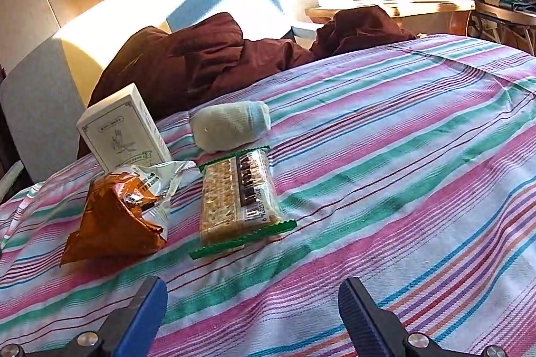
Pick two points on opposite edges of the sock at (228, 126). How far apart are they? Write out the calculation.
Actual size ≈ 7.4 cm
Edge pixels: (192, 133), (271, 119)
Size in pixels = √((271 − 192)² + (133 − 119)²) = 80 px
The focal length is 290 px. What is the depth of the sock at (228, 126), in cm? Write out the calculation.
Distance = focal length × actual size / size in pixels = 290 × 7.4 / 80 = 26.8 cm
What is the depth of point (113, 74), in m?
0.42
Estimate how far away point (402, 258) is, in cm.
12.9
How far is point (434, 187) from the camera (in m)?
0.16
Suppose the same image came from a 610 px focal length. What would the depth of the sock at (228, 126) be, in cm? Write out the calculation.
Distance = focal length × actual size / size in pixels = 610 × 7.4 / 80 = 56.4 cm
